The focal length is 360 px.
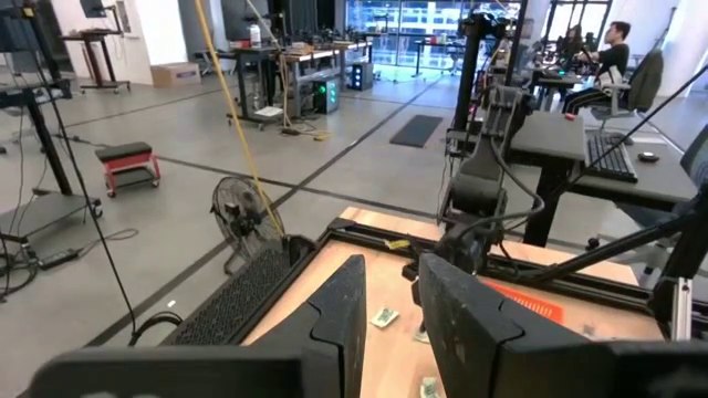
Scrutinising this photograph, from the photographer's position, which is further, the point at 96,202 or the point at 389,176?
the point at 389,176

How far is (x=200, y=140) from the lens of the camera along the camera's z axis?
4.179m

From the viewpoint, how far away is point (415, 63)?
615.9 cm

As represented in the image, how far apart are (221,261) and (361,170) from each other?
1.768m

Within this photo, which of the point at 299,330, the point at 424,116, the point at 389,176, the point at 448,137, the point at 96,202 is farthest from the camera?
the point at 424,116

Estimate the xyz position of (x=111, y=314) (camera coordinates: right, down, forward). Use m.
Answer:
(-1.271, 0.579, 1.831)

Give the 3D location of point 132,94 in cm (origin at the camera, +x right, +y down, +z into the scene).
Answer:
(-368.7, -177.7, 581.6)

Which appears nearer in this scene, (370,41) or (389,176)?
(389,176)

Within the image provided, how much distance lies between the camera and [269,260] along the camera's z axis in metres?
1.318

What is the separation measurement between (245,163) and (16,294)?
6.691 feet

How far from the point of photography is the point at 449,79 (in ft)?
20.741

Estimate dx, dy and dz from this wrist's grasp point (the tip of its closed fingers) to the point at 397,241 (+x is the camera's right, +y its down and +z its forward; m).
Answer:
(0.095, 0.082, 0.819)

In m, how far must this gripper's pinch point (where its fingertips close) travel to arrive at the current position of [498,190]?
0.428

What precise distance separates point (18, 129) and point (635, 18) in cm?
718.5

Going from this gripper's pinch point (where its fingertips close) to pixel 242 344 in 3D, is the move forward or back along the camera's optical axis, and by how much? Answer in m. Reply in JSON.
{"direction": "forward", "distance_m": 0.529}

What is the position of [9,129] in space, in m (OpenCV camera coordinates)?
(-3.762, -0.789, 3.838)

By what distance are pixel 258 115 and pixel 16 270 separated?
3393mm

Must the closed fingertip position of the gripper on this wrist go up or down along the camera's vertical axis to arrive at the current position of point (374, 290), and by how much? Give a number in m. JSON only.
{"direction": "down", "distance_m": 0.172}

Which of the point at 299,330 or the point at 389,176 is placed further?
the point at 389,176

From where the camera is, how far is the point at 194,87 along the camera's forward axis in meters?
6.270

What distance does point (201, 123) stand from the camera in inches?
188.81

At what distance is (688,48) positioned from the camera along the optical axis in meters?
4.139

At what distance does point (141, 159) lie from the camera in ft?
9.932

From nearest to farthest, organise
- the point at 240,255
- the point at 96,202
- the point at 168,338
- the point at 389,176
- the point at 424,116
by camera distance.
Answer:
the point at 168,338
the point at 240,255
the point at 96,202
the point at 389,176
the point at 424,116

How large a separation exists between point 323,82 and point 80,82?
401.9cm

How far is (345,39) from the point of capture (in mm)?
5872

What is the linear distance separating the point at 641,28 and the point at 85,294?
607.2 centimetres
